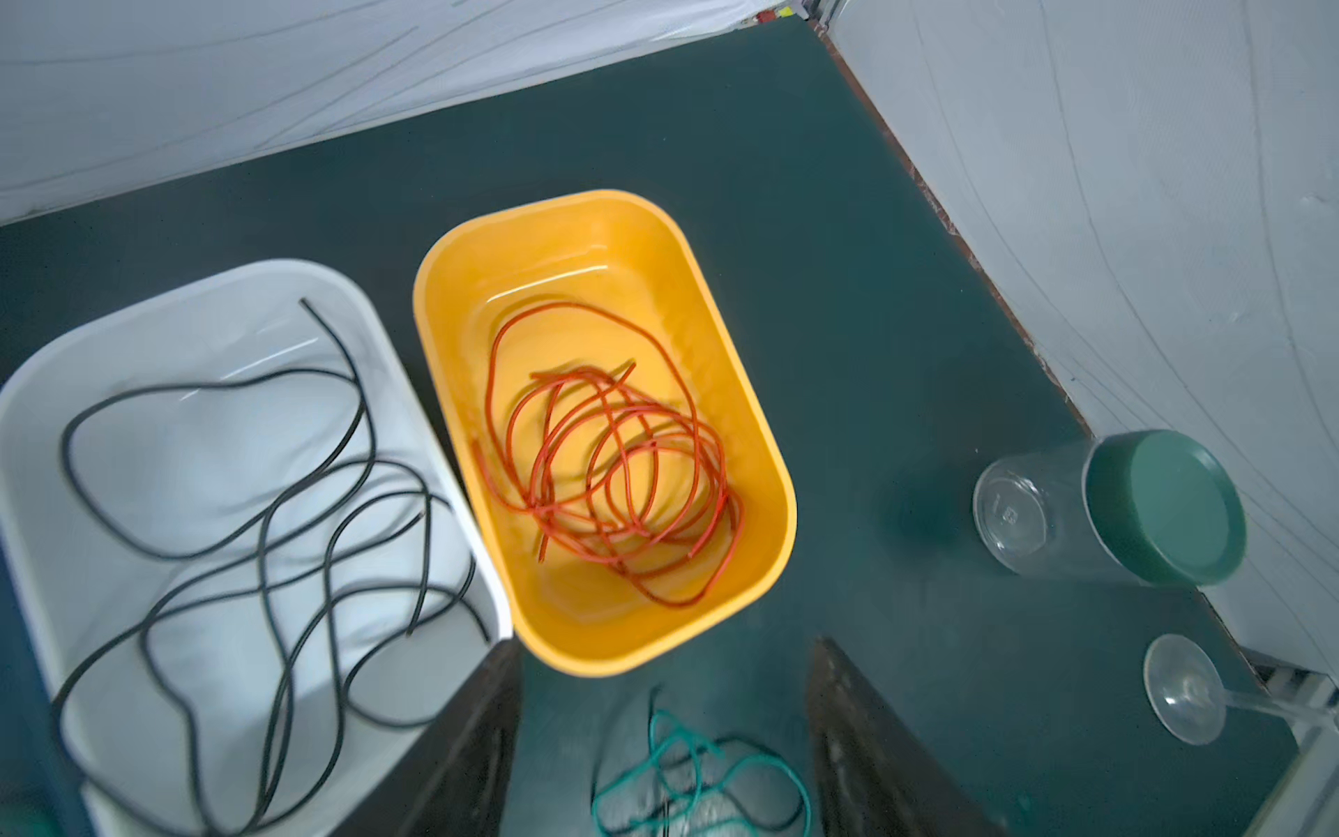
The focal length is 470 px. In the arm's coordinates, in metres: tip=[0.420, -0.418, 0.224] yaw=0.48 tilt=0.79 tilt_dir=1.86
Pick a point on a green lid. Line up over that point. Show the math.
Green lid: at (1116, 507)
Where the gripper would land: (591, 600)
Error right in the picture ≈ 0.278 m
Error up in the picture ≈ 0.045 m
Picture right, in the arm's axes = (cos(yaw), sin(yaw)) = (cos(0.48), sin(0.48)) = (0.887, 0.462)
Picture up, in the arm's axes = (-sin(yaw), cos(yaw)) = (-0.462, 0.887)
Move = error right × picture right + error up × picture up = 0.278 × (0.887, 0.462) + 0.045 × (-0.462, 0.887) = (0.226, 0.168) m
New position = tip + move = (0.420, -0.418) + (0.226, 0.168) = (0.646, -0.250) m
Length of the move = √(0.226² + 0.168²) = 0.282 m
Lined up already (within 0.02 m)? 0.282 ≥ 0.02, so no
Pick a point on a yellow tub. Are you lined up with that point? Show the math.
Yellow tub: at (436, 290)
Where the gripper would land: (591, 600)
Error right in the picture ≈ -0.096 m
Error up in the picture ≈ 0.159 m
Picture right, in the arm's axes = (cos(yaw), sin(yaw)) = (cos(0.48), sin(0.48)) = (0.887, 0.462)
Picture up, in the arm's axes = (-sin(yaw), cos(yaw)) = (-0.462, 0.887)
Move = error right × picture right + error up × picture up = -0.096 × (0.887, 0.462) + 0.159 × (-0.462, 0.887) = (-0.159, 0.097) m
New position = tip + move = (0.420, -0.418) + (-0.159, 0.097) = (0.261, -0.321) m
Length of the move = √((-0.159)² + 0.097²) = 0.186 m
Lined up (within 0.02 m)? 0.186 ≥ 0.02, so no
